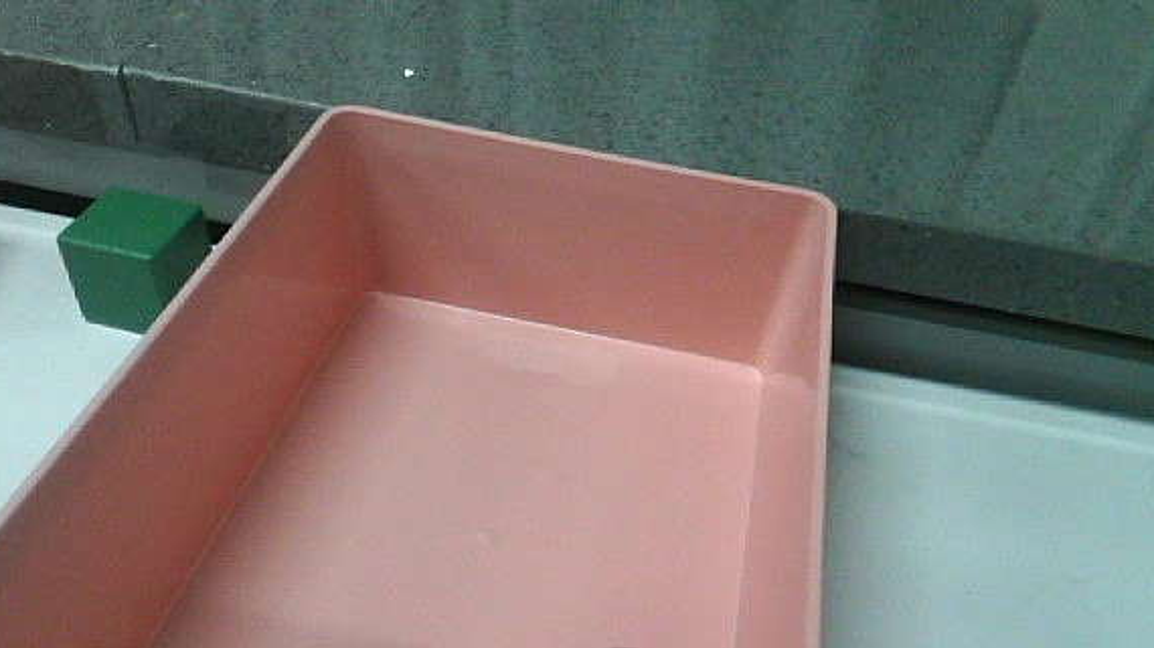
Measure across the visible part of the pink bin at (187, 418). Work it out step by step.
Physical size ≈ 24.8 cm
Edge pixels: (18, 492), (823, 522)
Size in pixels = √((823 - 18)² + (522 - 492)²) = 806 px
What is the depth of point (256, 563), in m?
0.405
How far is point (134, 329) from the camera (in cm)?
49.7
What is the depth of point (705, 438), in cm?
48.6
